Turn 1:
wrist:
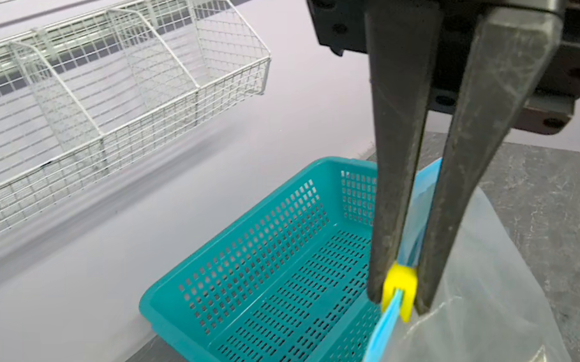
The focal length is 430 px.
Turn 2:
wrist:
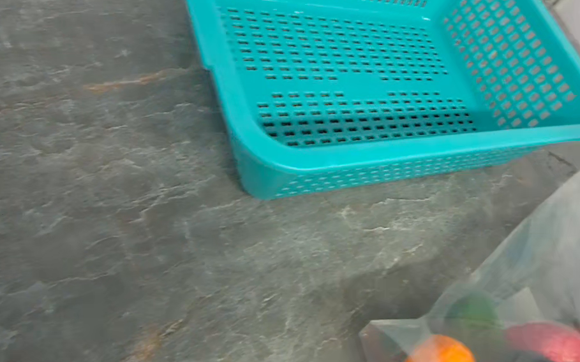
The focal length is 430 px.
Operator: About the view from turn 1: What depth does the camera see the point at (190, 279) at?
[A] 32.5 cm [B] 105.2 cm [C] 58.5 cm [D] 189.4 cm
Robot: C
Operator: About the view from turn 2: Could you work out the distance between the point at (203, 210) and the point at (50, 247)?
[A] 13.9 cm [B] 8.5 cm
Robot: B
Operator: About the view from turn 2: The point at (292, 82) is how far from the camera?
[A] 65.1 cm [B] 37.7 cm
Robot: B
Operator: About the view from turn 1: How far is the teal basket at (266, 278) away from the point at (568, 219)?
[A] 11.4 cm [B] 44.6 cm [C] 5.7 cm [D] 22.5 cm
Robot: B
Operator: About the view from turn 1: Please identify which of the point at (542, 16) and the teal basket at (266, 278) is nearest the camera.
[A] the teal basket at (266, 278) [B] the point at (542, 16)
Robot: B
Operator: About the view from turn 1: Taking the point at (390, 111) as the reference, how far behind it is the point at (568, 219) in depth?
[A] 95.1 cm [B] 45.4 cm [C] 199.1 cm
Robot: B
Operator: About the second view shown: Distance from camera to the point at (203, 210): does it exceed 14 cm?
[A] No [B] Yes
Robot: B
